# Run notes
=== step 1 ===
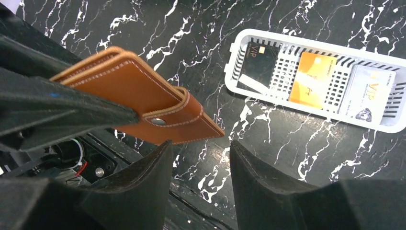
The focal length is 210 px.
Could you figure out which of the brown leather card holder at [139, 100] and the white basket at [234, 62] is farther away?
the white basket
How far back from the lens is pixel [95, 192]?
1.7 inches
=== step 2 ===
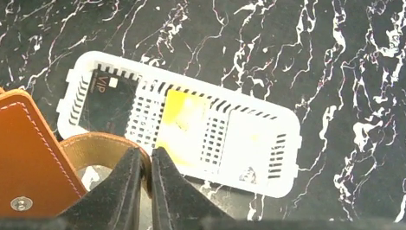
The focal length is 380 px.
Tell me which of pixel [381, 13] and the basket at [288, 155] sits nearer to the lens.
the basket at [288, 155]
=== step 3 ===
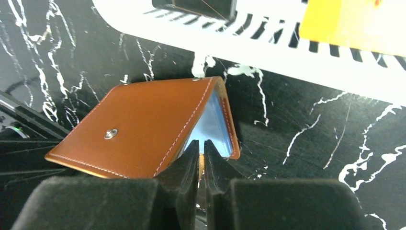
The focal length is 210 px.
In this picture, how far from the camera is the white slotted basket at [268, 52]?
3.6 inches
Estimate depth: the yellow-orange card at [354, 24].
3.6 inches
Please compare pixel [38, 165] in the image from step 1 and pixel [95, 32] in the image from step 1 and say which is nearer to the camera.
pixel [38, 165] in the image from step 1
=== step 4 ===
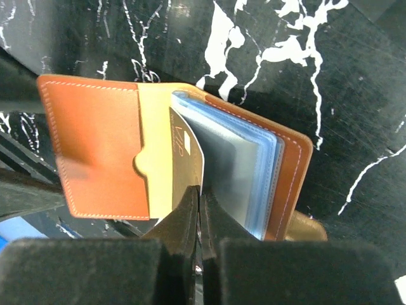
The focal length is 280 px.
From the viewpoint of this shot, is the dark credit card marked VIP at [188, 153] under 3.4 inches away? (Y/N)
N
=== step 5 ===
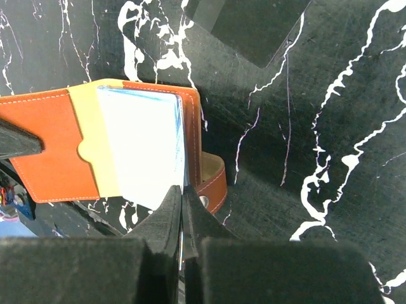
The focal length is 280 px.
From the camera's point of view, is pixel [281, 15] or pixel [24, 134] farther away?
pixel [24, 134]
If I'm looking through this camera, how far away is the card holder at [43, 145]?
7.7 inches
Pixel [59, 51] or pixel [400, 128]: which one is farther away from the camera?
pixel [59, 51]
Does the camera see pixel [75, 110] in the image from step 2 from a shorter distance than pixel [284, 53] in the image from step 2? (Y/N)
Y
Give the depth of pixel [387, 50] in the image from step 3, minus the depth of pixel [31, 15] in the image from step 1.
-15.2 inches
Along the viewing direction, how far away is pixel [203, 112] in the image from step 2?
18.0 inches
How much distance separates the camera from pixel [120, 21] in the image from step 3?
4.6 inches
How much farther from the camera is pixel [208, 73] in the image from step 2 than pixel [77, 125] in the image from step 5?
11.8 inches
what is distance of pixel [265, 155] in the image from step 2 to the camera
18.7 inches
